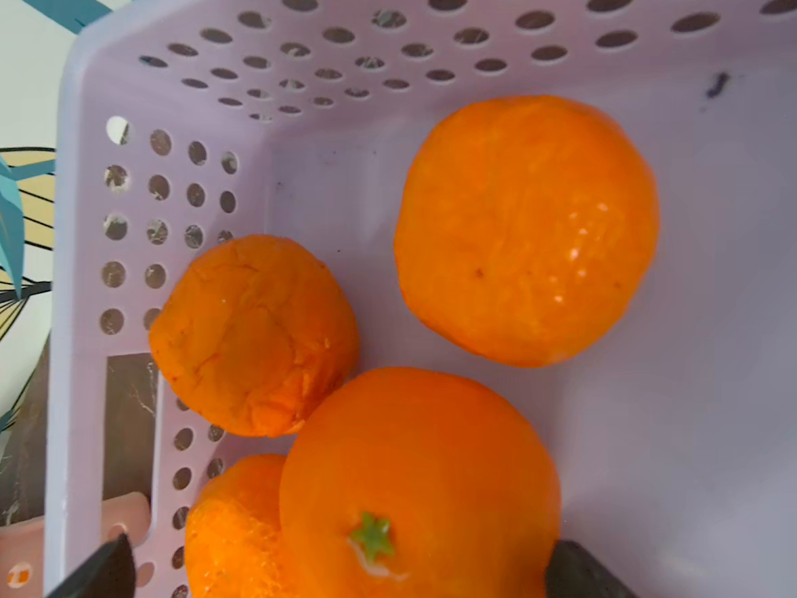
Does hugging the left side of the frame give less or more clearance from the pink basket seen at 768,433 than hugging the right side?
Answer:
more
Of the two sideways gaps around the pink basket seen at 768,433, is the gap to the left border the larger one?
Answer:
yes
